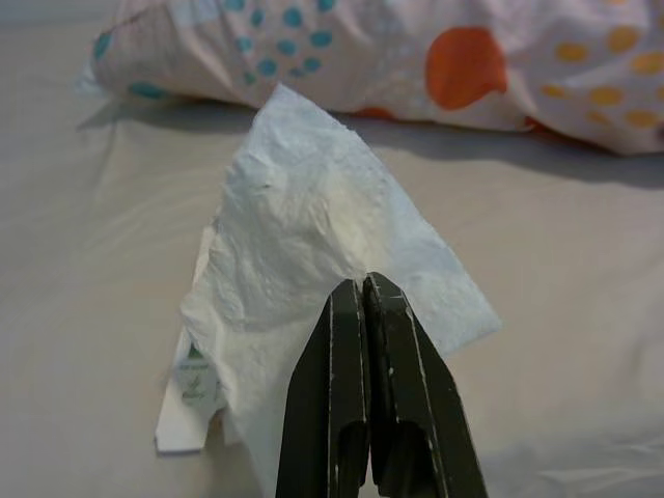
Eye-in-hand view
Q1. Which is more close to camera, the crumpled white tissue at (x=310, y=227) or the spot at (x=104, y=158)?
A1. crumpled white tissue at (x=310, y=227)

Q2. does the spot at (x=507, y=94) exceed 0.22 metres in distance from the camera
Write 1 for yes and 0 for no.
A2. 1

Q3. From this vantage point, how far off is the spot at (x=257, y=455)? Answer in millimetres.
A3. 124

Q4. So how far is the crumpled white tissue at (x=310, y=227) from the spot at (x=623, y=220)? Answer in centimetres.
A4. 23.8

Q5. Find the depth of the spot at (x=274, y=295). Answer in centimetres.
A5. 13.7

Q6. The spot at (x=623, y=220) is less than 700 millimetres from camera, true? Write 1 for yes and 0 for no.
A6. 1

